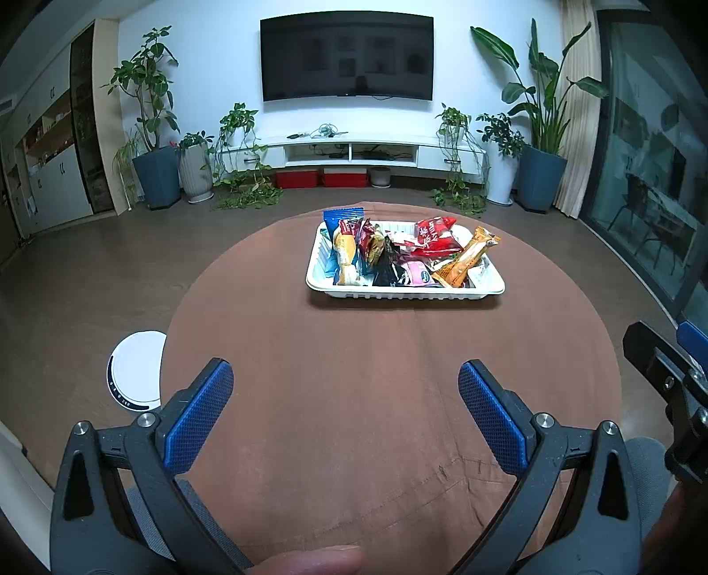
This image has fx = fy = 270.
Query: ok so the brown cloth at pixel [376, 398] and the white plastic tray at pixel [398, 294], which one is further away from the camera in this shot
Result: the white plastic tray
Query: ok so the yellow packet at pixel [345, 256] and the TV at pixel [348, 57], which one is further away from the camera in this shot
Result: the TV
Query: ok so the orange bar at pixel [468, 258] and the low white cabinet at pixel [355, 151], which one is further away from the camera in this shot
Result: the low white cabinet
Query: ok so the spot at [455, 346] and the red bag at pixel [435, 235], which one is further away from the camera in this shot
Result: the red bag at pixel [435, 235]
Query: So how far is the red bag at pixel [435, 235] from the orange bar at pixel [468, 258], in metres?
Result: about 0.071 m
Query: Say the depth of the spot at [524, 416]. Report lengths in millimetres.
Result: about 64 mm
